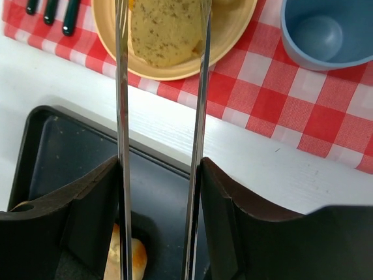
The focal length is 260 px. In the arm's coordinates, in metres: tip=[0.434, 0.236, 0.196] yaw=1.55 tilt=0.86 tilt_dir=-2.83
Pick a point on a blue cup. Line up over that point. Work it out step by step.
Blue cup: pixel (327, 19)
Spot straight below the gripper: (217, 136)
Gap right in the image ≈ 0.112 m
Gap up in the image ≈ 0.121 m
Image right, in the arm's axes = (cos(yaw), sin(yaw)) = (cos(1.55), sin(1.55)) = (0.021, 1.000)
Image up, in the arm's axes = (-sin(yaw), cos(yaw)) = (-1.000, 0.021)
Move = gap right · image right + gap up · image up = 0.112 · (0.021, 1.000) + 0.121 · (-1.000, 0.021) = (-0.119, 0.115) m
New position = tip + move = (0.434, 0.236) + (-0.119, 0.115) = (0.315, 0.351) m
Length of the move = √((-0.119)² + 0.115²) = 0.165 m
Already lined up (within 0.02 m)? 0.165 ≥ 0.02, so no
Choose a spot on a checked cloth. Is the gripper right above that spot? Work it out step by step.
Checked cloth: pixel (295, 111)
Spot straight below the gripper: (217, 136)
Gap right in the image ≈ 0.083 m
Gap up in the image ≈ 0.029 m
Image right, in the arm's axes = (cos(yaw), sin(yaw)) = (cos(1.55), sin(1.55)) = (0.021, 1.000)
Image up, in the arm's axes = (-sin(yaw), cos(yaw)) = (-1.000, 0.021)
Move = gap right · image right + gap up · image up = 0.083 · (0.021, 1.000) + 0.029 · (-1.000, 0.021) = (-0.027, 0.084) m
New position = tip + move = (0.434, 0.236) + (-0.027, 0.084) = (0.407, 0.320) m
Length of the move = √((-0.027)² + 0.084²) = 0.088 m
Lined up (within 0.02 m)? 0.088 ≥ 0.02, so no
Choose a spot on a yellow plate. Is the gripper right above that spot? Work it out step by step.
Yellow plate: pixel (104, 6)
Spot straight below the gripper: (217, 136)
Gap right in the image ≈ -0.139 m
Gap up in the image ≈ 0.162 m
Image right, in the arm's axes = (cos(yaw), sin(yaw)) = (cos(1.55), sin(1.55)) = (0.021, 1.000)
Image up, in the arm's axes = (-sin(yaw), cos(yaw)) = (-1.000, 0.021)
Move = gap right · image right + gap up · image up = -0.139 · (0.021, 1.000) + 0.162 · (-1.000, 0.021) = (-0.165, -0.136) m
New position = tip + move = (0.434, 0.236) + (-0.165, -0.136) = (0.269, 0.100) m
Length of the move = √((-0.165)² + (-0.136)²) = 0.214 m
Lined up (within 0.02 m)? 0.214 ≥ 0.02, so no
